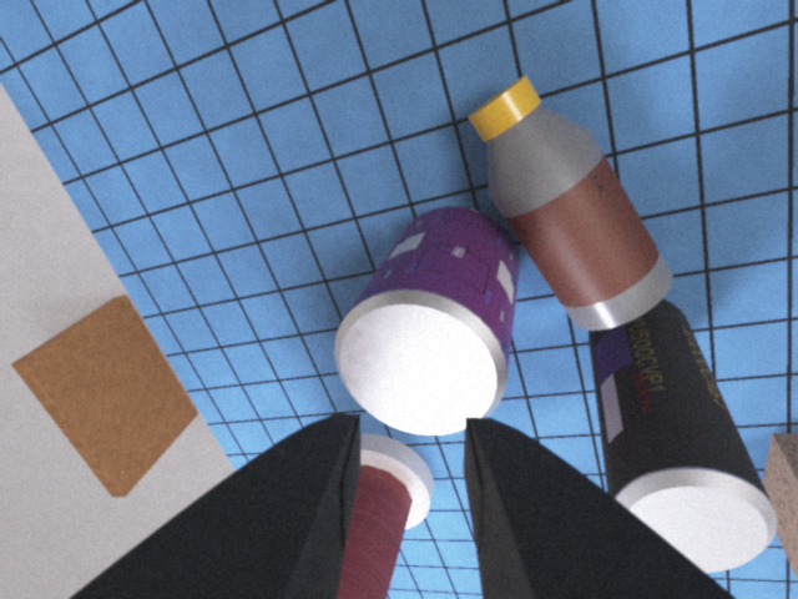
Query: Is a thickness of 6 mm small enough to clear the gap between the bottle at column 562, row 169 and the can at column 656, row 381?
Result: yes
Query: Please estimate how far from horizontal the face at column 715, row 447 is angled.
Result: 90°
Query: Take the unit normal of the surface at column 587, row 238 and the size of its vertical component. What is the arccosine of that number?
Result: 11°
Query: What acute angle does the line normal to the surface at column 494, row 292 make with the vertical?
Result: 90°
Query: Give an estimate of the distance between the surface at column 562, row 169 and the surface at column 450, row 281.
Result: 68 mm
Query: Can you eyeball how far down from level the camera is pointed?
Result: 57°
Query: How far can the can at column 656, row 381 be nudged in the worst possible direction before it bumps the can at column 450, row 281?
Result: 48 mm
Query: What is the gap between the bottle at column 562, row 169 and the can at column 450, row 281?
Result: 9 mm
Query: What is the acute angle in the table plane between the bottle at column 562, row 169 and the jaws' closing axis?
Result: 53°
